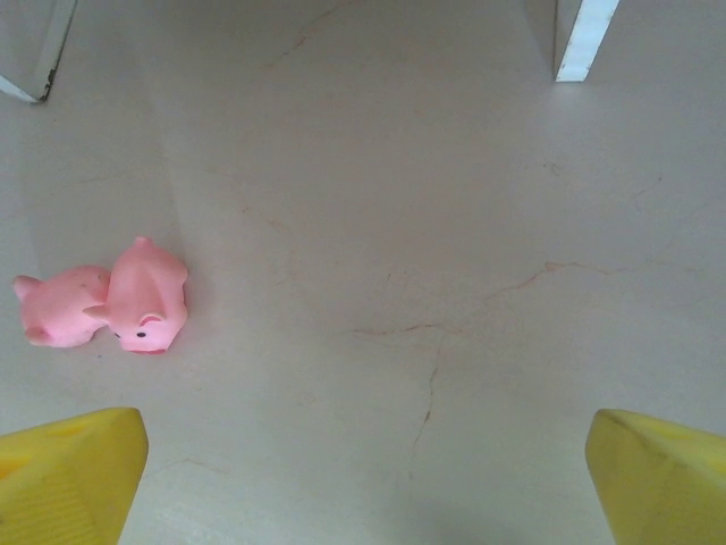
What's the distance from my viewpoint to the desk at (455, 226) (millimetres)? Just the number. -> 187
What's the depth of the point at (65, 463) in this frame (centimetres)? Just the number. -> 7.1
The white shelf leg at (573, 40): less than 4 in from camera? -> No
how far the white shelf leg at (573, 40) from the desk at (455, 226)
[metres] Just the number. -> 0.082
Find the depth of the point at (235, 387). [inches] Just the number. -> 7.5
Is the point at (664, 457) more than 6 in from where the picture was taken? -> No
